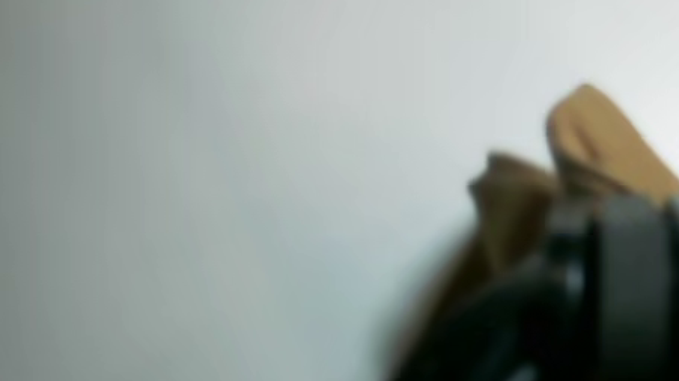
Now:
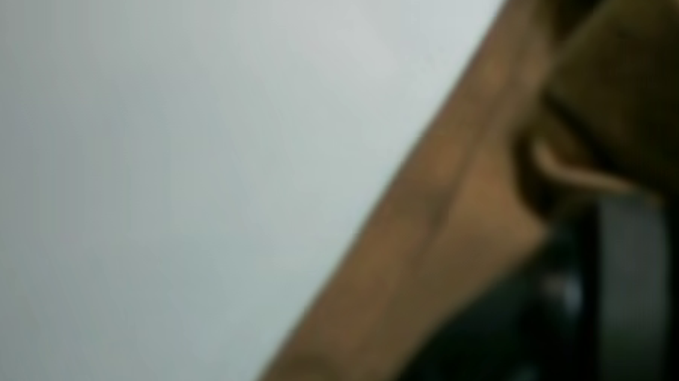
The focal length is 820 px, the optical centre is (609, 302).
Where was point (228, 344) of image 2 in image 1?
out of view
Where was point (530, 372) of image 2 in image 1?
on the gripper
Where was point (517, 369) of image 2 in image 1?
on the gripper
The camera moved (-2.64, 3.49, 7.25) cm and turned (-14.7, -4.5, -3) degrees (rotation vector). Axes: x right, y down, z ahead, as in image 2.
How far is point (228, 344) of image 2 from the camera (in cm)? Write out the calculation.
Same point in image 1: out of view, so can't triangulate
Depth by eye ≈ 12.3 cm
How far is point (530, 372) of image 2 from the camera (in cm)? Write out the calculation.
Same point in image 1: it moves with the camera, so can't triangulate
Depth by eye ≈ 9.0 cm
